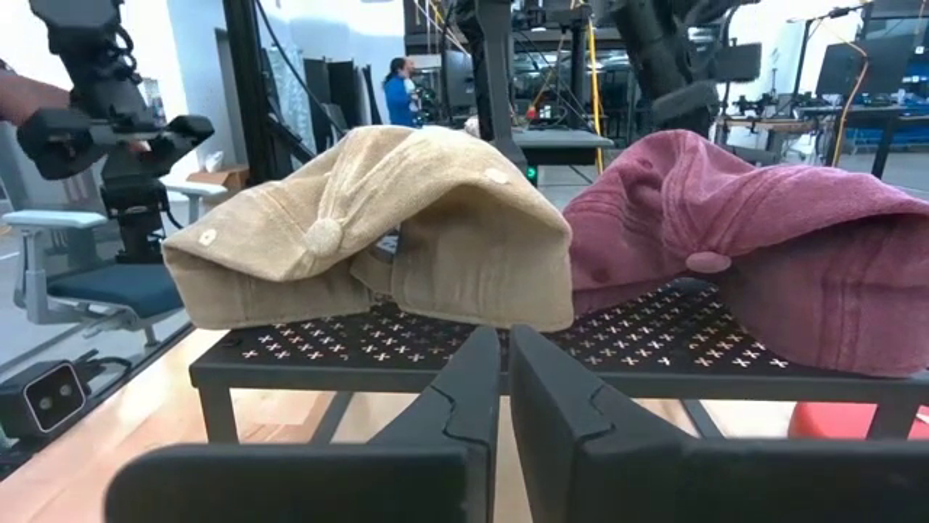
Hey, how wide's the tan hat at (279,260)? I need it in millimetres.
98 mm
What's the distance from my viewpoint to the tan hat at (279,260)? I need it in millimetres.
212 mm
